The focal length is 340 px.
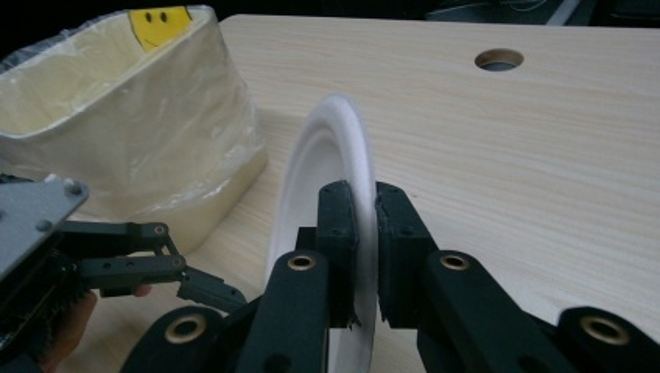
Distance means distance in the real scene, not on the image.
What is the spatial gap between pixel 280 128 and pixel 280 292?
0.331 m

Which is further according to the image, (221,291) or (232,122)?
(232,122)

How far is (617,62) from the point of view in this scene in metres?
0.325

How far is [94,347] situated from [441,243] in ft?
0.862

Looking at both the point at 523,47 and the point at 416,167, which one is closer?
the point at 416,167

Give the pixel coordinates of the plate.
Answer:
(332, 156)

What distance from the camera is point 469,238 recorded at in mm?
234

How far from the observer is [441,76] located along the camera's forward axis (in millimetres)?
375

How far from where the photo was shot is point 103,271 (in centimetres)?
16.8

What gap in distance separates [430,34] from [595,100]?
0.218 meters

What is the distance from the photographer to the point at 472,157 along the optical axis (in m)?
0.286

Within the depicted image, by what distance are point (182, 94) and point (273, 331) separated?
22.1 centimetres

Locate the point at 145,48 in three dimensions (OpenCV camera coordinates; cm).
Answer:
(-17.6, -13.4, 32.3)

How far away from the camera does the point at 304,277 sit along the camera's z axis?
6.6cm

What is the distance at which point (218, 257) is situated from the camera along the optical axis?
27.7 centimetres

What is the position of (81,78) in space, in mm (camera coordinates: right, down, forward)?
(-229, -101, 310)

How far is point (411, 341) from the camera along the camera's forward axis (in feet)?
0.652

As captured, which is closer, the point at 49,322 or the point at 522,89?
the point at 49,322
